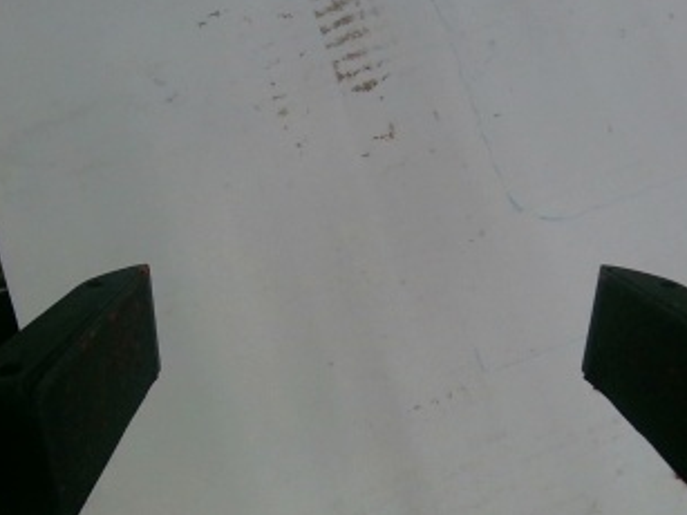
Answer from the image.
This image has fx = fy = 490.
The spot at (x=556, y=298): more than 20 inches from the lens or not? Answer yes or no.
No.
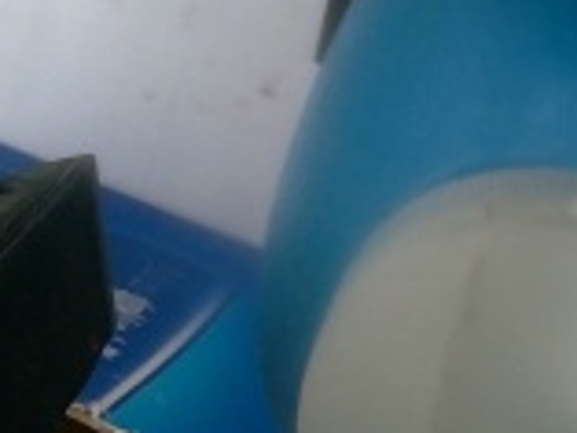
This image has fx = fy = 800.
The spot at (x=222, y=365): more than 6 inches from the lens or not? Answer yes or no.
Yes.
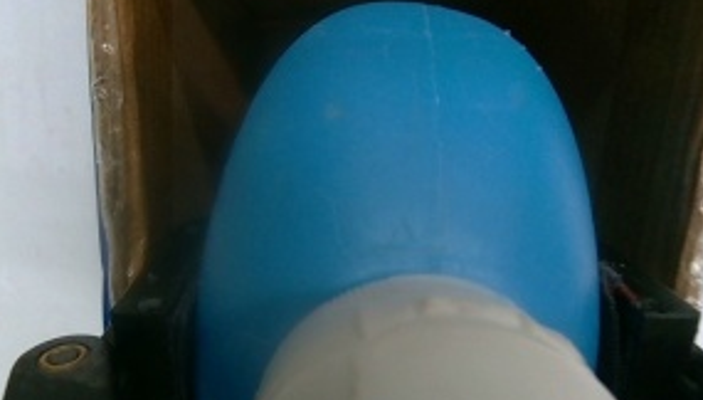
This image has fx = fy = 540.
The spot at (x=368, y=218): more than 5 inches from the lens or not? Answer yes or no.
No.
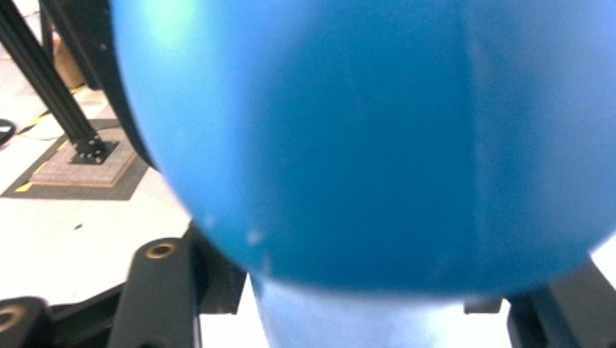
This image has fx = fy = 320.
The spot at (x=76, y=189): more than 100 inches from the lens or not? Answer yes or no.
No.
